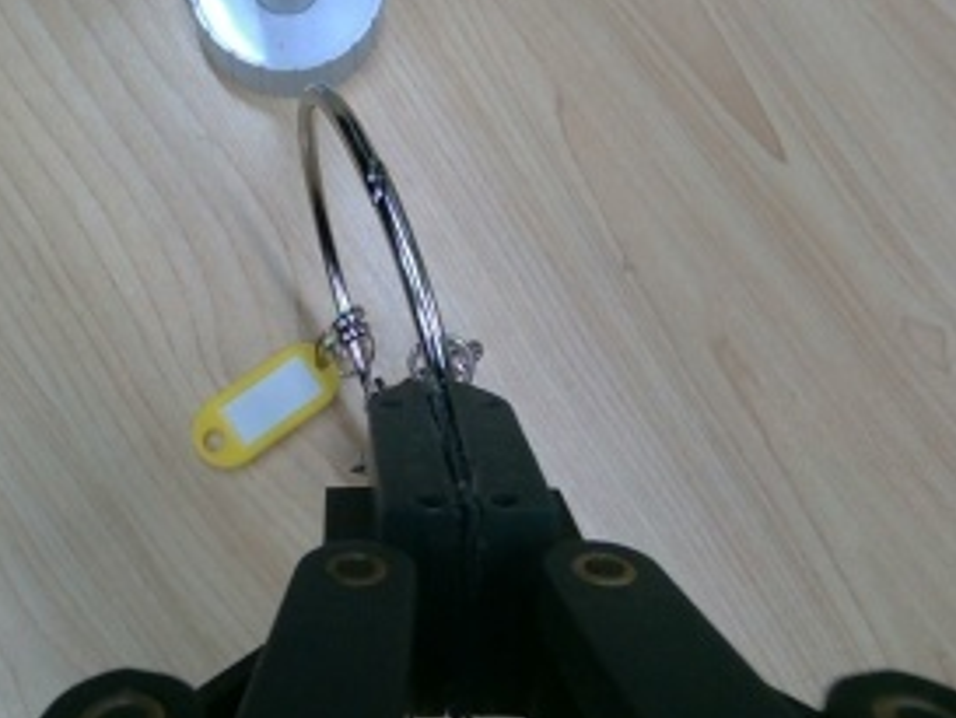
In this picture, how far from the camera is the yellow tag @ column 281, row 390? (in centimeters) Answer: Estimated at 22.7 cm.
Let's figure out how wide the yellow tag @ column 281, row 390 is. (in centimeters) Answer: 2.0 cm
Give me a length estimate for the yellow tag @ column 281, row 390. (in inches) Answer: I'd put the yellow tag @ column 281, row 390 at 1.7 in.
